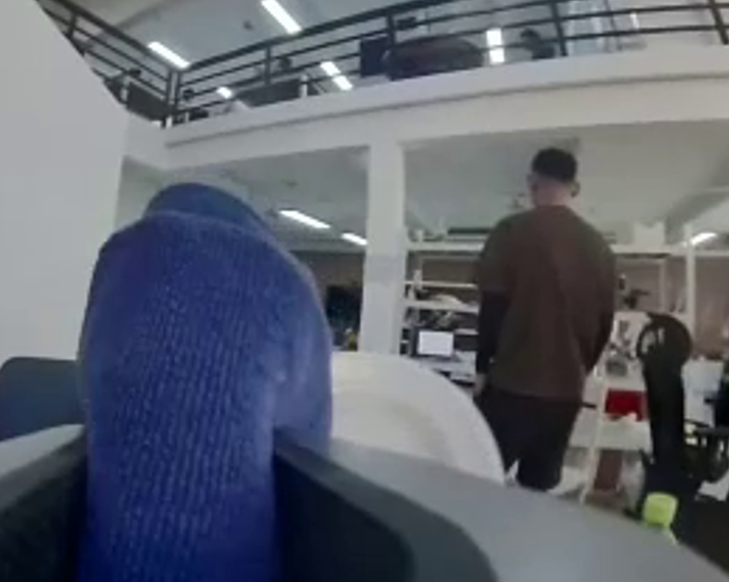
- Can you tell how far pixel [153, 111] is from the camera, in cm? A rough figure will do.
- 402cm
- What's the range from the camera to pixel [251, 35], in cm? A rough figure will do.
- 608cm
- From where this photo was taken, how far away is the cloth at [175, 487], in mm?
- 85mm
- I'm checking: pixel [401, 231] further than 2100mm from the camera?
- Yep
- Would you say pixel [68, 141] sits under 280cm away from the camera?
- Yep
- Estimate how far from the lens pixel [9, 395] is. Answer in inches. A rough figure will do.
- 38in
